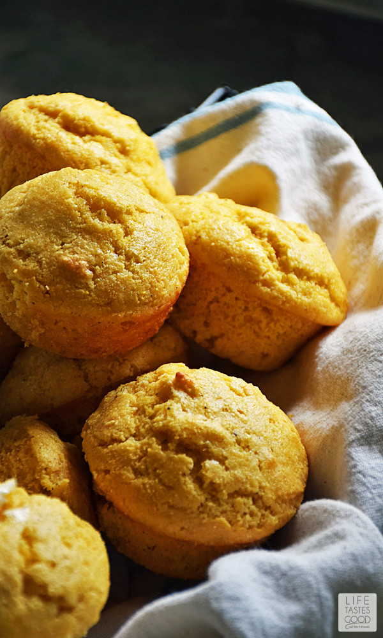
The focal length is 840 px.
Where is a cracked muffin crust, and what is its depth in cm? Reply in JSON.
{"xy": [191, 465], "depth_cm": 26.0}
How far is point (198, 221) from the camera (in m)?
0.311
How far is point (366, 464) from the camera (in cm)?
27.6
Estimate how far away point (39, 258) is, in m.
0.274
